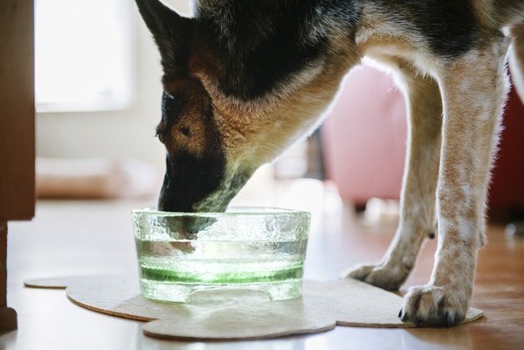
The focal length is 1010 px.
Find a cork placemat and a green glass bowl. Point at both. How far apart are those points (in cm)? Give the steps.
Cork placemat: pixel (238, 308), depth: about 112.3 cm
Green glass bowl: pixel (221, 252), depth: about 115.9 cm
Gap across the image: about 6.3 cm
Depth gap = 115.9 - 112.3 = 3.6 cm
Distance = sqrt(gap across the image^2 + depth gap^2) = sqrt(6.3^2 + 3.6^2) = 7.3 cm
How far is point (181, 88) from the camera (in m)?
1.271
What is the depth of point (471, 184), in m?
1.145
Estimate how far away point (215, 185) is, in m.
1.303
